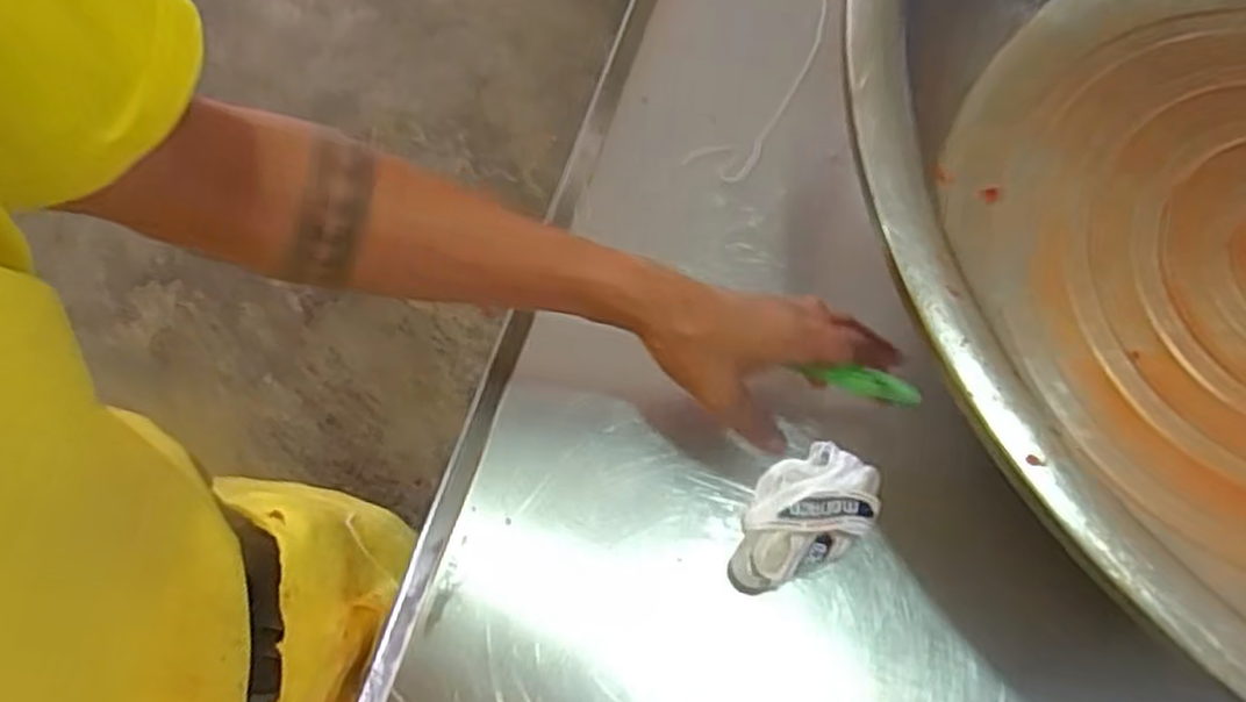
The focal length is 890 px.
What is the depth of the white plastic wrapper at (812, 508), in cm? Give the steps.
Endpoints: (727, 564), (880, 482)
True size ≈ 11.1 cm
Size in pixels = √((880 − 727)² + (564 − 482)²) = 174 px
Depth = focal length × true size ÷ size in pixels = 890 × 11.1 ÷ 174 = 56.8 cm
